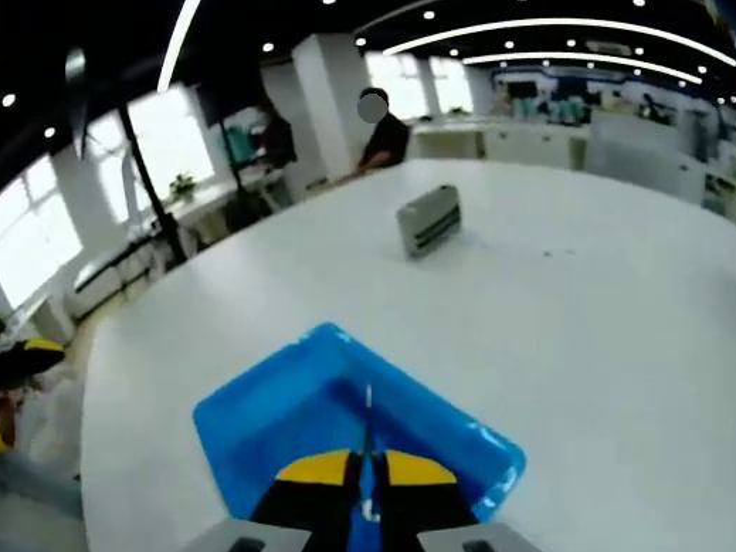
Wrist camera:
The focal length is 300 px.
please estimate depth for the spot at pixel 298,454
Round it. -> Approximately 18 centimeters.
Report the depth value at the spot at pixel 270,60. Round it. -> I'd say 336 centimeters.
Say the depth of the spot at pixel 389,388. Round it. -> Roughly 17 centimeters.
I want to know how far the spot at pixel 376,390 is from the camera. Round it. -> It's about 19 centimeters away.
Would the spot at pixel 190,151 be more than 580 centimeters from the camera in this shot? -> no
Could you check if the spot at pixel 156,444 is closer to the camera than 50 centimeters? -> yes
